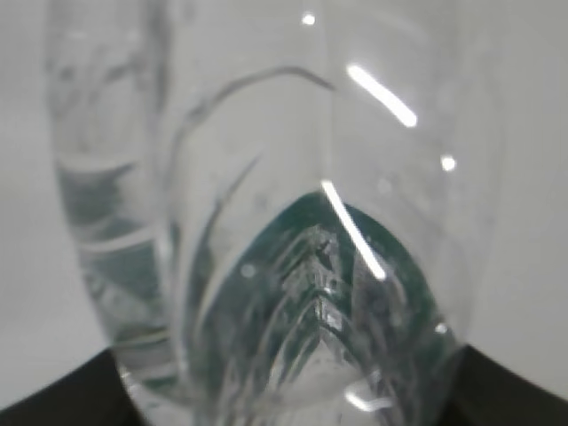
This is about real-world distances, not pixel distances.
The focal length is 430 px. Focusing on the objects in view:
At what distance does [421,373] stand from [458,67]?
0.337 meters

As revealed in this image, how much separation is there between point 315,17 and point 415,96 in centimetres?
10.5

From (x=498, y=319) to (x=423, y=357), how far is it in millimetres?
358

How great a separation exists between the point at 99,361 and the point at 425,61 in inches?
13.63

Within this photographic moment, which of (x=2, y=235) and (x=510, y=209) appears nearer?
(x=2, y=235)

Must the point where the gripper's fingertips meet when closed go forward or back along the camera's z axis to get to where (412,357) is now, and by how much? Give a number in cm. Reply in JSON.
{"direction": "back", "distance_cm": 4.1}

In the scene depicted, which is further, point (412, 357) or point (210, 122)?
point (210, 122)

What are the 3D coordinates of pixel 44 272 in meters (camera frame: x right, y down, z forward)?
(-0.179, 0.056, 0.327)

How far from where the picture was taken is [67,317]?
1.156 feet

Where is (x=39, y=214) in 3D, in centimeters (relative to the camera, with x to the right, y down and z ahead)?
(-17.8, 1.2, 31.7)

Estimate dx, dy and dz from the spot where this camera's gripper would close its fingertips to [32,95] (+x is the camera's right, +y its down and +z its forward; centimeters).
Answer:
(-17.2, -9.5, 17.9)

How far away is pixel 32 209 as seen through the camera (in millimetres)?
310

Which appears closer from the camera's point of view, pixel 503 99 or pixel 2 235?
pixel 2 235

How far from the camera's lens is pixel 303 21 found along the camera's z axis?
1.172 feet

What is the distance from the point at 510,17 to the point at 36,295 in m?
0.430

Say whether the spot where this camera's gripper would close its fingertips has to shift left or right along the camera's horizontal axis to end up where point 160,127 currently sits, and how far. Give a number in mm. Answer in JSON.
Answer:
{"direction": "left", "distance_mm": 92}

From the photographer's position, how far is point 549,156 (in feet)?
1.214

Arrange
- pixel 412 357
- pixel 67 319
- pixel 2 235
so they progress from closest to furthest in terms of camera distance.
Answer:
pixel 412 357 → pixel 2 235 → pixel 67 319

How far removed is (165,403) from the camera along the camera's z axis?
0.084 meters

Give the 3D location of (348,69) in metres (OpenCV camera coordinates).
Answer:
(0.051, -0.104, 0.358)

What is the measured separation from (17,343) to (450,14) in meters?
0.408

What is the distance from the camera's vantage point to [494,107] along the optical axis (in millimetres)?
362

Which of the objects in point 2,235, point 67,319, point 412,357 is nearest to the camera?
point 412,357

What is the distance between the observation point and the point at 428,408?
73mm

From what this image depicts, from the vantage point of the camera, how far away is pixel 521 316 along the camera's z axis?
383 mm

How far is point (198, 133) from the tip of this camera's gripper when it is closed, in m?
0.225

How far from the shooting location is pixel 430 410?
71 mm
